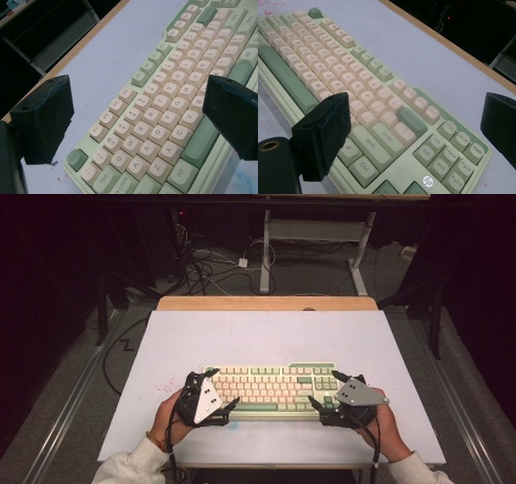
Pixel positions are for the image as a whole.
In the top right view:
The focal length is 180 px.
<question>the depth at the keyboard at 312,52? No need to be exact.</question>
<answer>253 mm</answer>
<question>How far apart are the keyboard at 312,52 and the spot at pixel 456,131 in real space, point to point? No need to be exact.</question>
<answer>219 mm</answer>
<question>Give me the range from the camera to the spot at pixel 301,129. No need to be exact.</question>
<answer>65 mm</answer>
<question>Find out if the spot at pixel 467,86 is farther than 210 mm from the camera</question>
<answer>yes</answer>
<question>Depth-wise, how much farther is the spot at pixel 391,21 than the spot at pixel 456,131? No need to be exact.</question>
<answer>255 mm</answer>
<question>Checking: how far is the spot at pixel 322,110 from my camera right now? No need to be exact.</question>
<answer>80 mm</answer>
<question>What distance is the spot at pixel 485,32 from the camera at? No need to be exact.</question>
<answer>1489 mm</answer>
